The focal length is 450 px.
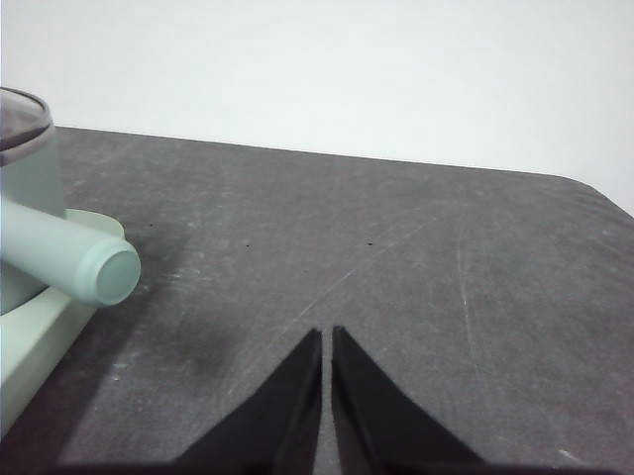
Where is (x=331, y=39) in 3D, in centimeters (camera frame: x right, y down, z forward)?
(0.9, -28.6, 65.0)

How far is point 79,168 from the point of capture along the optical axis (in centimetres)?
56.3

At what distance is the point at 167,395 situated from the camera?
0.275 m

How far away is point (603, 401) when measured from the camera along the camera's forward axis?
1.014 ft

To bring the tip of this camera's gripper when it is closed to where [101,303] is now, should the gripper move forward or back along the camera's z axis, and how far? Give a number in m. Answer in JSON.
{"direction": "forward", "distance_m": 0.067}

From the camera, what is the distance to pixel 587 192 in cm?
69.9

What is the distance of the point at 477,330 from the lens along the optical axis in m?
0.364

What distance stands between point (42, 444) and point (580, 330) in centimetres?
39.3

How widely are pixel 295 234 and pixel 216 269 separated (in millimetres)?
104

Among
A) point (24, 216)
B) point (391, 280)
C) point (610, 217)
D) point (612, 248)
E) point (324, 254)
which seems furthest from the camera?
point (610, 217)

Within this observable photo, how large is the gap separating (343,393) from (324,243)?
1.202ft

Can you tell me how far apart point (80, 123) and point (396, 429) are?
2.531 feet

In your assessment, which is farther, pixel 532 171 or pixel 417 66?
pixel 532 171

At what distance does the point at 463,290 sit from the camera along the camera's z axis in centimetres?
41.2

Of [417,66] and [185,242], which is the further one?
[417,66]

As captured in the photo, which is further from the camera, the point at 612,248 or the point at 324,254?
the point at 612,248

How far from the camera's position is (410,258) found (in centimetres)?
45.5

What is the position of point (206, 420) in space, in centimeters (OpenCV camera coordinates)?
(-6.9, 10.8, 26.3)

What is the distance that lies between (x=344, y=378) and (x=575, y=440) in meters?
0.257

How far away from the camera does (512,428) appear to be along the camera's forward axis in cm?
28.1

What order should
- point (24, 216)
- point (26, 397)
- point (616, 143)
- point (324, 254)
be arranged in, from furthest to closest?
point (616, 143), point (324, 254), point (26, 397), point (24, 216)

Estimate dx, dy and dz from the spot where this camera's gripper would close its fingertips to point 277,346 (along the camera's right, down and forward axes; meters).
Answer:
(-0.035, 0.051, 0.199)

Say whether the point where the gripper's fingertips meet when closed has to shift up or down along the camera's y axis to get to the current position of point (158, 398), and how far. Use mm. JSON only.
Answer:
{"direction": "down", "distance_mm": 69}

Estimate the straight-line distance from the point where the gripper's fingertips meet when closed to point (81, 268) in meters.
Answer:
0.117

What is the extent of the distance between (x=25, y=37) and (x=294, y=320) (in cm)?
61.7

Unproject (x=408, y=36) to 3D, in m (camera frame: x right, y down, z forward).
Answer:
(0.121, -0.289, 0.647)

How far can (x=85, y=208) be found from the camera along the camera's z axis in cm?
47.5
